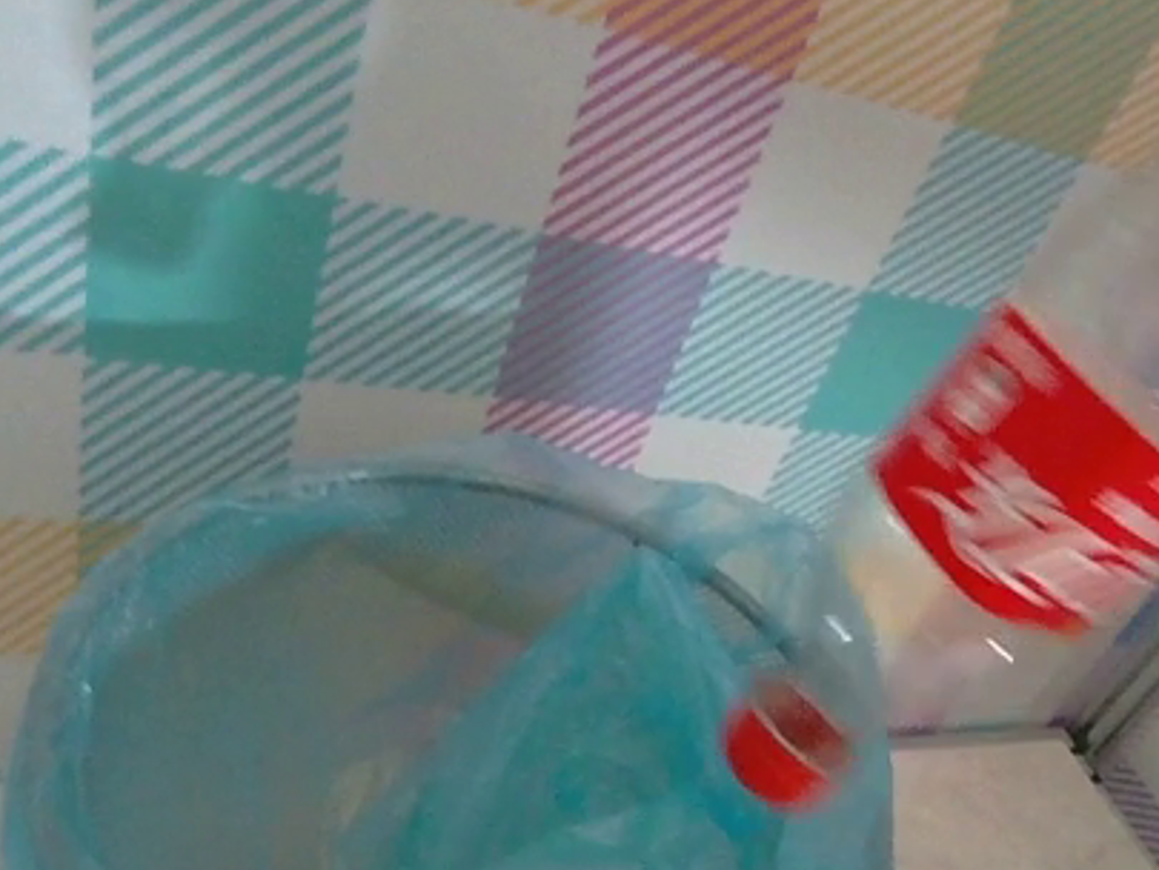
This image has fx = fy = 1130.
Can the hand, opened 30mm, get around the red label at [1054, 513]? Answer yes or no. no
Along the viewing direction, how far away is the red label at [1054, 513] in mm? ~216mm
